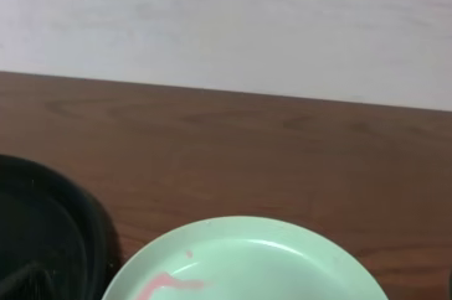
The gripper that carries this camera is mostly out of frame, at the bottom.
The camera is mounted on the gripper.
For a straight-on approach to the pale mint-green plate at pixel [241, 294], shift the end effector zero centimetres to the right and fifteen centimetres down.
